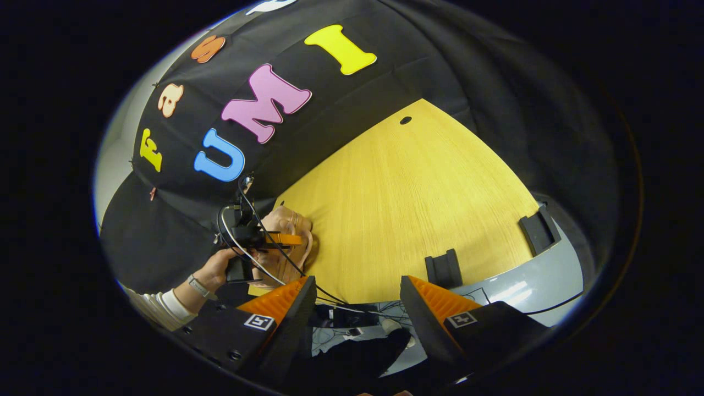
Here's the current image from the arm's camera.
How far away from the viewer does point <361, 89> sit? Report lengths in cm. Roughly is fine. Around 57 cm
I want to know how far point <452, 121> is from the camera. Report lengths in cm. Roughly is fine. Around 43 cm
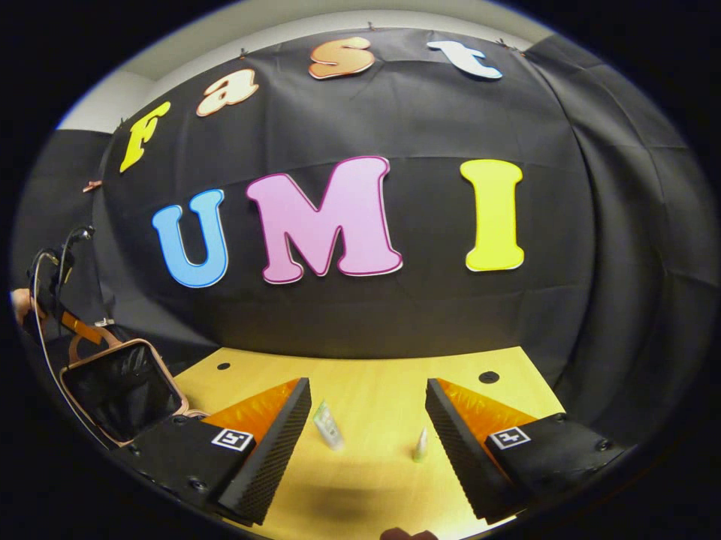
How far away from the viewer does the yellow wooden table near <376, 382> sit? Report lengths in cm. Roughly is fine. Around 56 cm
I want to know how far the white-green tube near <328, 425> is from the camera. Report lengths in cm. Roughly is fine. Around 33 cm
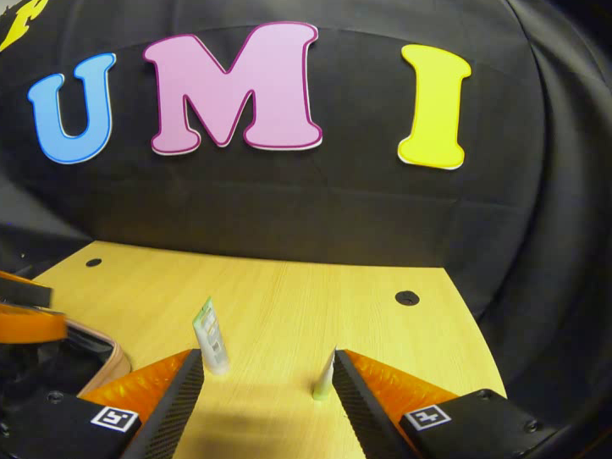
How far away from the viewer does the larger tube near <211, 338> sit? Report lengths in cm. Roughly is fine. Around 32 cm
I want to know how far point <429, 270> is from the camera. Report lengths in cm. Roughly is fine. Around 65 cm
